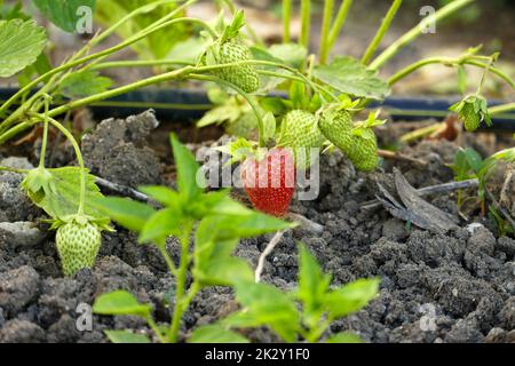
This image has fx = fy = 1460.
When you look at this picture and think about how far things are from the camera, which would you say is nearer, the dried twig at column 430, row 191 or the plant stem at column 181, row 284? plant stem
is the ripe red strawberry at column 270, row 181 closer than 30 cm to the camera no
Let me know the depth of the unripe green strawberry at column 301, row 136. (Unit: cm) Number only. 78.2
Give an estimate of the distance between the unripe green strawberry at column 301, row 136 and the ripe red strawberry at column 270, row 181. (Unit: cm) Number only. 3.8
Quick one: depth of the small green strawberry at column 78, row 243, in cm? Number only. 69.9
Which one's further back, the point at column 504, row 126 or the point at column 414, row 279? point at column 504, row 126
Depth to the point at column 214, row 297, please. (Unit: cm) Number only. 68.9
